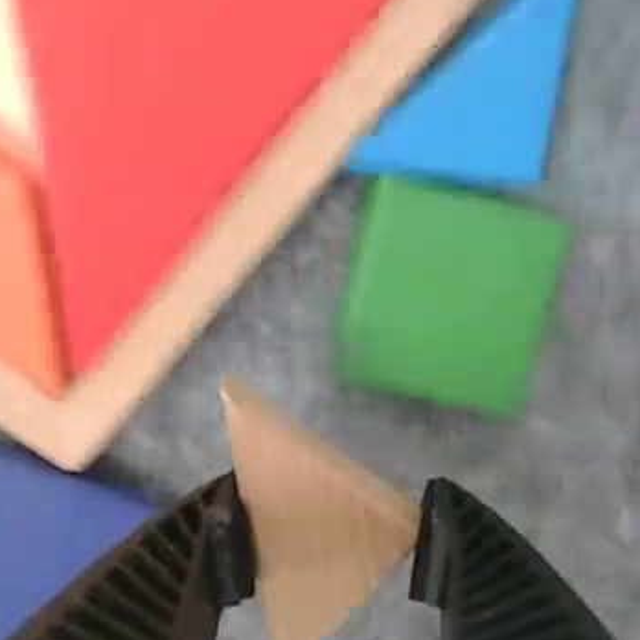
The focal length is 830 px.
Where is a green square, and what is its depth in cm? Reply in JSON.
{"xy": [449, 295], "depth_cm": 14.9}
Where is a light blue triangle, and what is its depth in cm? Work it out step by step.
Pixel: (486, 85)
Opposite edges: (452, 48), (549, 146)
Size in pixels = sqrt((549 - 452)^2 + (146 - 48)^2) = 138 px
Actual size: about 2.4 cm
Depth = focal length * actual size / size in pixels = 830 * 2.4 / 138 = 14.4 cm
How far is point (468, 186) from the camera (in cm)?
15.0
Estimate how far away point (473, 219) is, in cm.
14.6
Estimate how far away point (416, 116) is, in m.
0.14
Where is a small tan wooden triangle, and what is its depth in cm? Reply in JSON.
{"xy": [304, 523], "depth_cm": 12.2}
